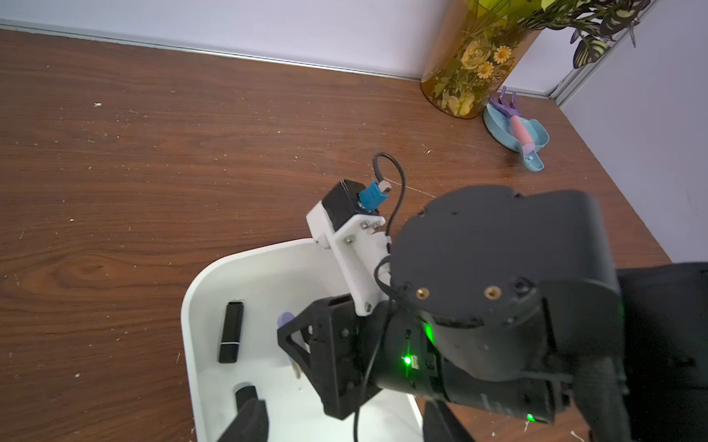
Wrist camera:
### Which one's nearer, the black usb flash drive at (232, 332) or the box at (186, 312)?
box

### i need the depth for the point at (315, 157)
Give it in cm. Number only.
43.9

### Report the depth value at the point at (42, 123). Give it in cm. Number only.
34.9

### I need to know: is the point at (251, 337) over 70 cm from the camera?
Nope.

### I need to know which is nearer the camera, the point at (11, 139) or the point at (394, 338).
point at (394, 338)

### What is the direct line distance between the black usb flash drive at (232, 332) and the box at (186, 312) in cm? Number only.
6.9

### Tell me if the point at (353, 265) is nearer to the camera than 30 cm.
Yep.

